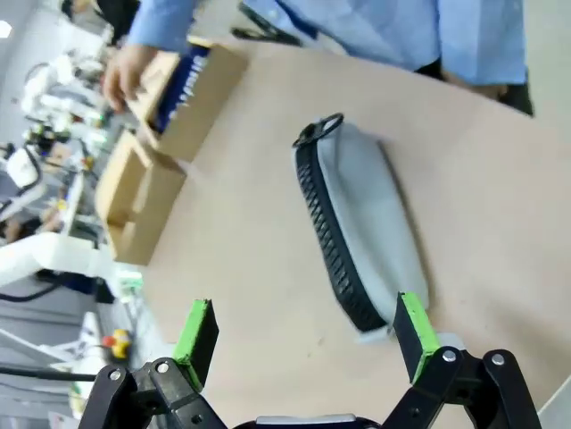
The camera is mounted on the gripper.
- Give the depth of the spot at x=214, y=375 relative to the camera. Answer in inches. Digits only.
= 18.3
- From where this photo was taken, how far away is the spot at x=29, y=174? Answer in inches. Digits only.
= 33.8
- Camera distance of the spot at x=211, y=374? Answer in inches. Digits only.
= 18.5
- For the log: distance between the spot at x=186, y=248 and the spot at x=72, y=194? Answer in inches. Digits only.
= 88.8
- Given 40 inches, is the spot at x=186, y=248 nearer the camera than that?
= Yes.
- Under 40 inches from the camera, the spot at x=121, y=183?
= Yes.
